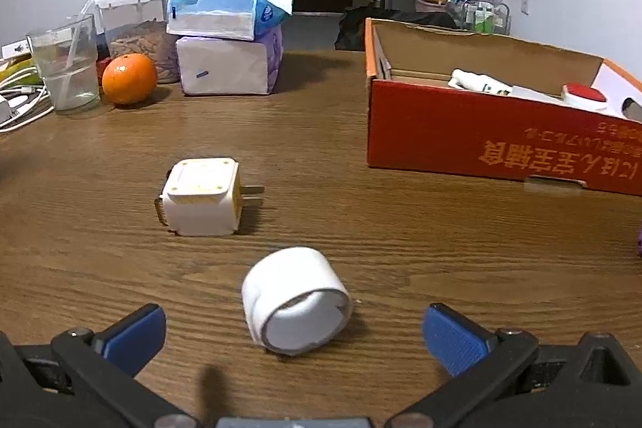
**camera frame: the location of the tape roll at 296,307 relative to the box at 515,139, as left/right, up/down, forward/back distances? Measure in millimetres.**
Left 161 mm, down 92 mm, back 98 mm

**I'm curious, is the tape roll at 296,307 narrower than 70 mm?**
Yes

